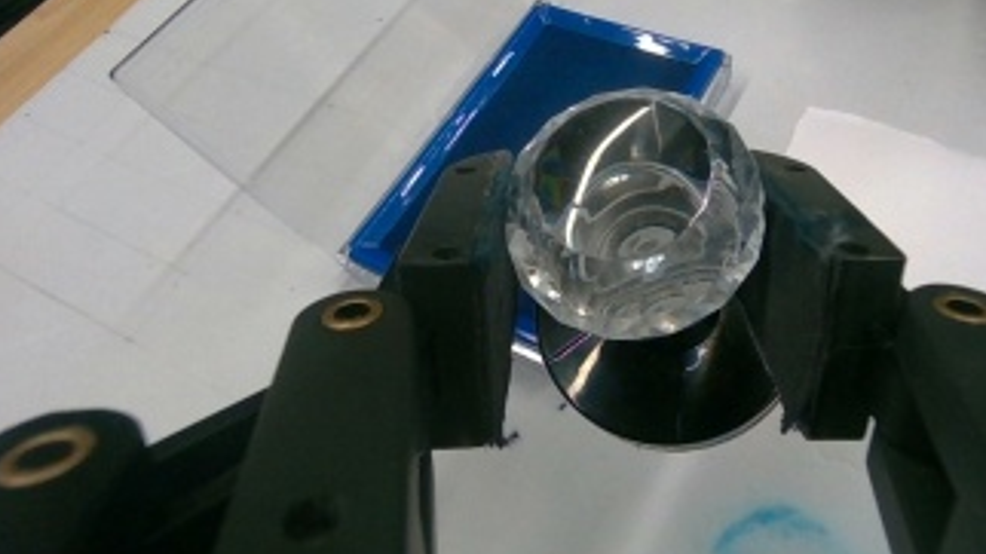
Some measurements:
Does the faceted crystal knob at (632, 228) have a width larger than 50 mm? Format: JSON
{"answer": false}
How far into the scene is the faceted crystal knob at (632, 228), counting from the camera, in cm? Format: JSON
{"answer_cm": 9.6}
